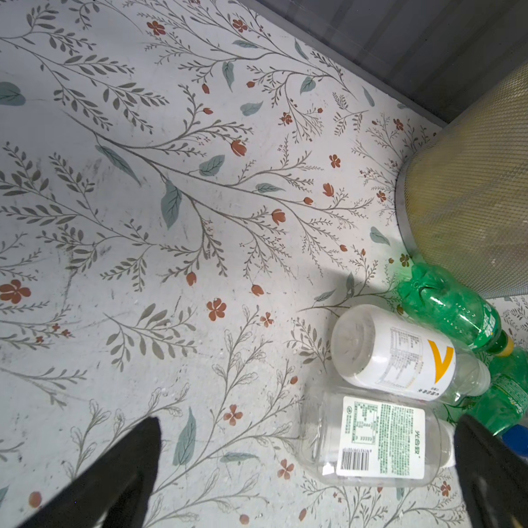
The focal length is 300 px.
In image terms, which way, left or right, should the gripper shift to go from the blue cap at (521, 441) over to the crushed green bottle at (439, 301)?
left
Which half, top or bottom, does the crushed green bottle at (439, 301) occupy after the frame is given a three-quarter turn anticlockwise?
bottom
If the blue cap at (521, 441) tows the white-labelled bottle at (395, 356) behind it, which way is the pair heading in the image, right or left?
right
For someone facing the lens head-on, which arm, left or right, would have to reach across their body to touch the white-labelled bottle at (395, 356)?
right
